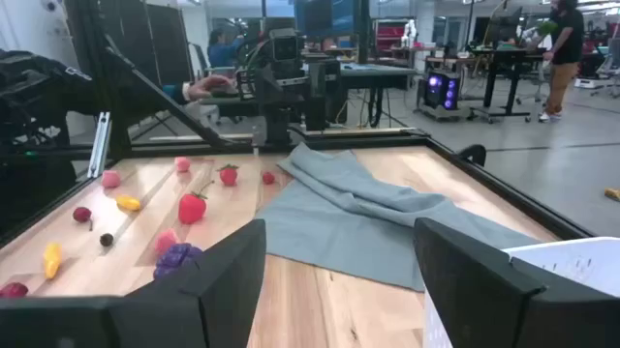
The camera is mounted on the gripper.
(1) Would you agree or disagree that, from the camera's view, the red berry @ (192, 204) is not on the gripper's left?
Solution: disagree
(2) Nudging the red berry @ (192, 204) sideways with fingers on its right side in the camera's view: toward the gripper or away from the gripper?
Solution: away from the gripper
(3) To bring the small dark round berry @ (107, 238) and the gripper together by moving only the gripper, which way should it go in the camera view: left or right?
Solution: left
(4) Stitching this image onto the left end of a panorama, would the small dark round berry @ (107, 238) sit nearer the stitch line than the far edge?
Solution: no
